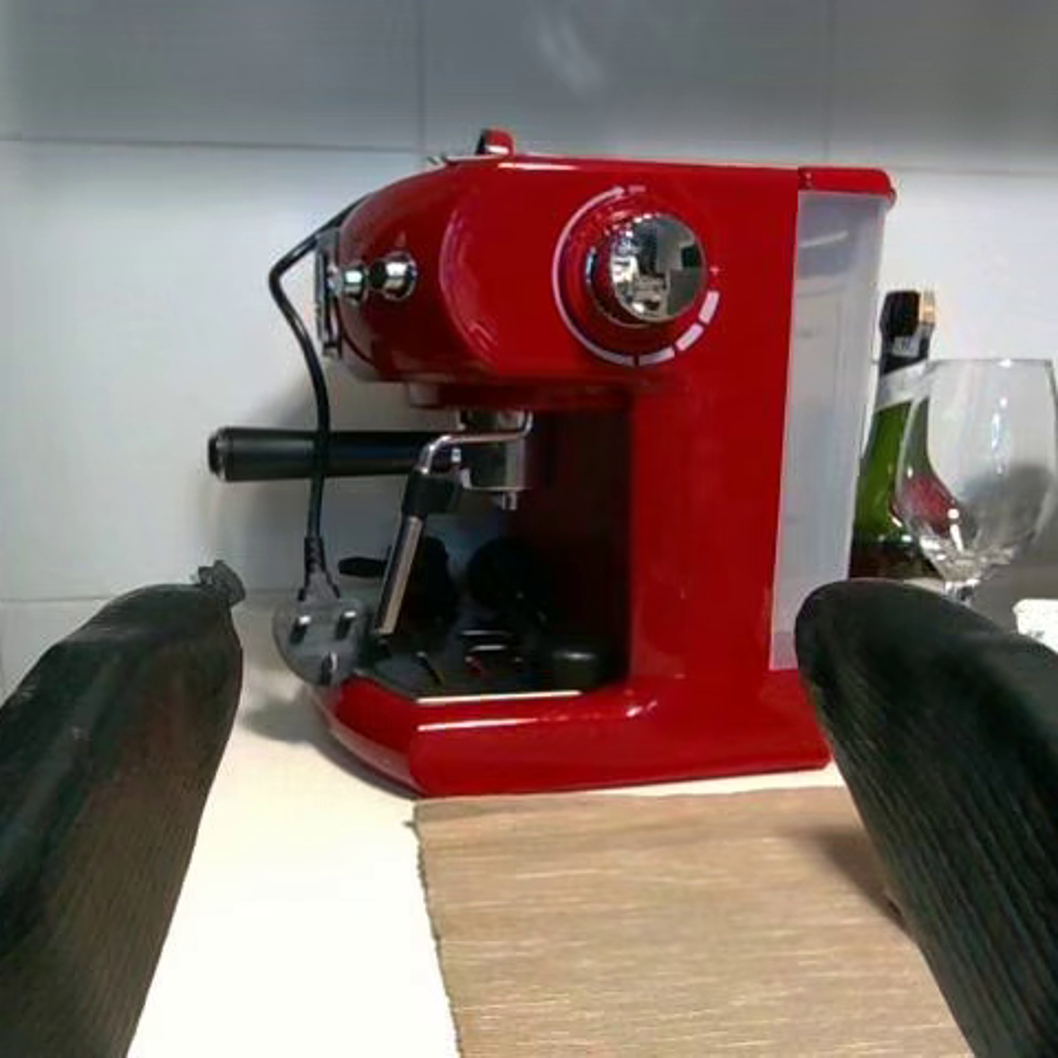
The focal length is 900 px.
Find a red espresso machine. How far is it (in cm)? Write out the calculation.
Position in the image: (600, 441)
Opposite edges: (210, 438), (851, 503)
Size in pixels = sqrt((851 - 210)**2 + (503 - 438)**2) = 644 px
Physical size ~ 29.2 cm
Distance = focal length * physical size / size in pixels = 900 * 29.2 / 644 = 40.8 cm
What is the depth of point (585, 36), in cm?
53.5
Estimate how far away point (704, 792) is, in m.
0.374
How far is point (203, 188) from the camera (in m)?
0.507
